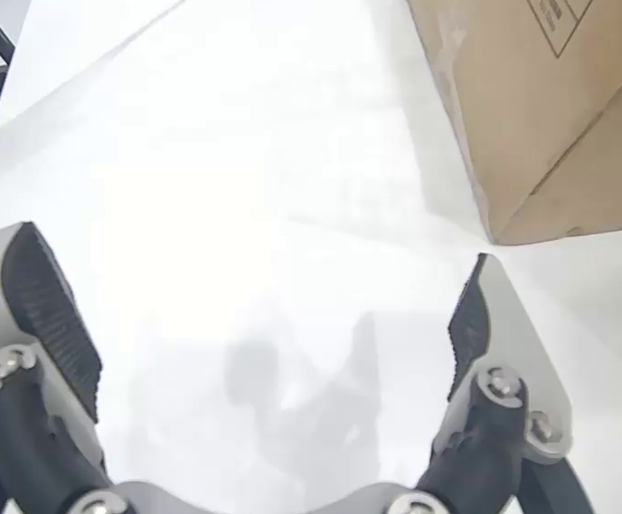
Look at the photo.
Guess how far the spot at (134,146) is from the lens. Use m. 0.277 metres.
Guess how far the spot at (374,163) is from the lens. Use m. 0.269 metres.
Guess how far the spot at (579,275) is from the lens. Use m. 0.241 metres.
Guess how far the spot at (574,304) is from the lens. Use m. 0.235 metres.
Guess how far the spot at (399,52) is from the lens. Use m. 0.300 metres.
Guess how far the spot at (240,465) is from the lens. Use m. 0.208 metres.
